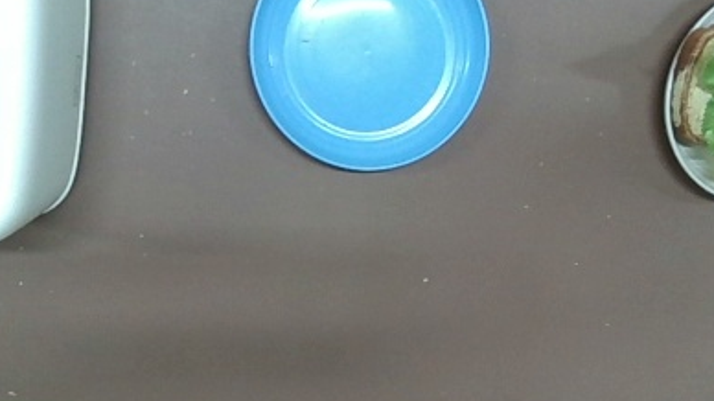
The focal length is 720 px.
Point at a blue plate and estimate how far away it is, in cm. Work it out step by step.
Pixel: (370, 22)
Opposite edges: (251, 46), (488, 46)
Size in pixels = 488 - 251 = 237 px
Actual size: about 19.8 cm
Distance from the camera = focal length * actual size / size in pixels = 720 * 19.8 / 237 = 60.2 cm
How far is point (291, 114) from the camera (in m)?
0.594
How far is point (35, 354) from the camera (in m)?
0.620
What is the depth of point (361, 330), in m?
0.659
